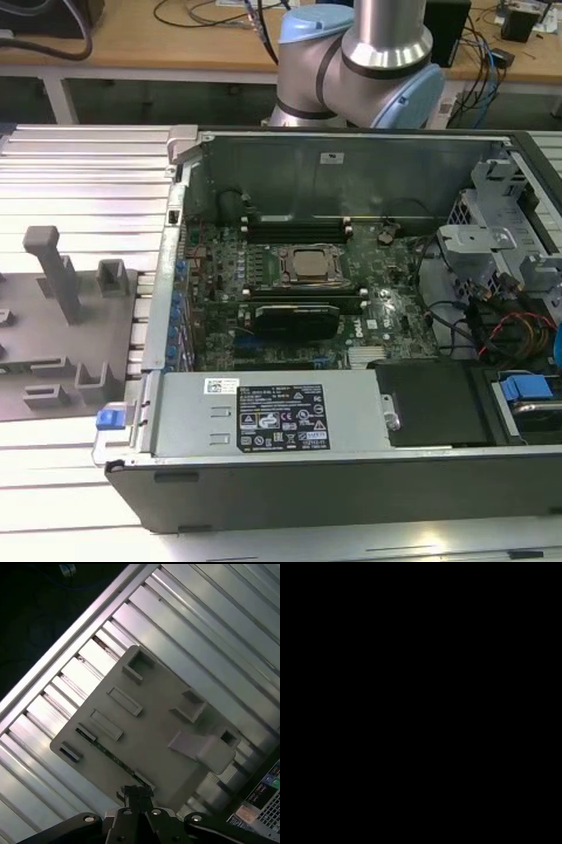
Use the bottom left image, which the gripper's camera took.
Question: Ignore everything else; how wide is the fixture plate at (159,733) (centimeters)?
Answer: around 21.7 cm

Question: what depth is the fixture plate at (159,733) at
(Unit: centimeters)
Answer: around 35.3 cm

